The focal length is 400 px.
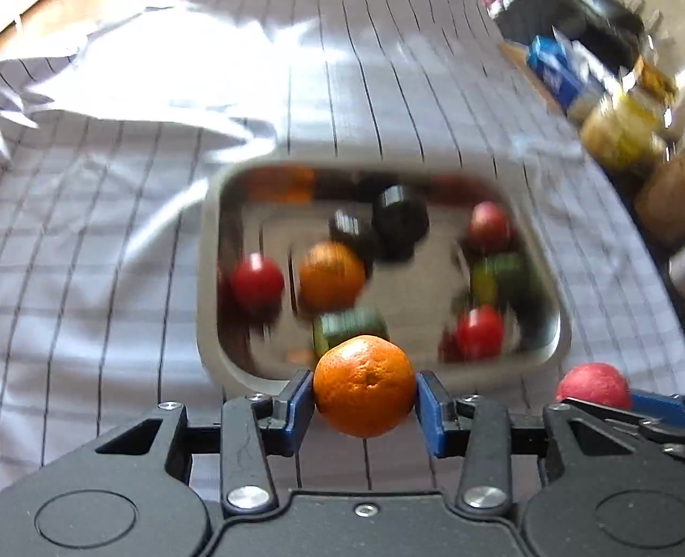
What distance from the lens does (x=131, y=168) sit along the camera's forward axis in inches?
11.72

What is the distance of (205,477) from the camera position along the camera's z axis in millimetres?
195

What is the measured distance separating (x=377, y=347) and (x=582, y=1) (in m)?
2.075

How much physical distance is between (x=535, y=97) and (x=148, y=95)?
1.702ft

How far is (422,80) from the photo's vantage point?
427 millimetres

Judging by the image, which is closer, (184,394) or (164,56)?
(184,394)

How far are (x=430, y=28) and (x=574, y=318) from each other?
1.680 feet

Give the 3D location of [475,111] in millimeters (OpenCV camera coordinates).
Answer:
(150, -193, 413)

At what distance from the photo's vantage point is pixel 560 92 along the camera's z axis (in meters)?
0.499

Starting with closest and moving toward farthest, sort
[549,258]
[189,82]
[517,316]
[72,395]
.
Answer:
[72,395], [517,316], [549,258], [189,82]

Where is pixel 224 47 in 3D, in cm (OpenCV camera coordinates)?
(-14.9, -28.3, 41.9)

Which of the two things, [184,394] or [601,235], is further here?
[601,235]

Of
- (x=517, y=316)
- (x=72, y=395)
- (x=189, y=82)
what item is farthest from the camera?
(x=189, y=82)

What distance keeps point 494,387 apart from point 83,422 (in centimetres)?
27.1

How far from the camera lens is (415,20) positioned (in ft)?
1.809

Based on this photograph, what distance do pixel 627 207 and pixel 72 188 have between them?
0.612 metres

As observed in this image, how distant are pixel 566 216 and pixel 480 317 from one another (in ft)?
0.676

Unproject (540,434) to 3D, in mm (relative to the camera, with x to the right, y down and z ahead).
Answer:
(49, 39, 86)

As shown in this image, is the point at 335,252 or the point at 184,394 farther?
the point at 335,252

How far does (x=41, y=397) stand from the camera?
193mm

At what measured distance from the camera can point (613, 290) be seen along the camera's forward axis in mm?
333

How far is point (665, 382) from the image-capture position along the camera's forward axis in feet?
0.944

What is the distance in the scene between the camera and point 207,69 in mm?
388
